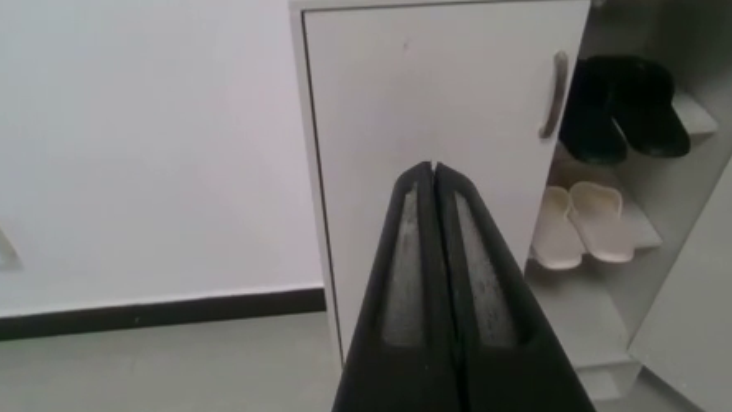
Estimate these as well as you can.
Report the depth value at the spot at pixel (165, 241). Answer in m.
The camera is 0.972m from the spot at pixel (165, 241).
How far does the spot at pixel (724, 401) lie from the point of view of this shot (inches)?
30.2in or so.
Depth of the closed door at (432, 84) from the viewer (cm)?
I'd say 48.2cm.
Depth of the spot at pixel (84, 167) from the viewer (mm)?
851mm, roughly.
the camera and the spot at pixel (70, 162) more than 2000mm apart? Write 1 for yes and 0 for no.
0
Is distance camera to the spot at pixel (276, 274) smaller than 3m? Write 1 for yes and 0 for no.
1
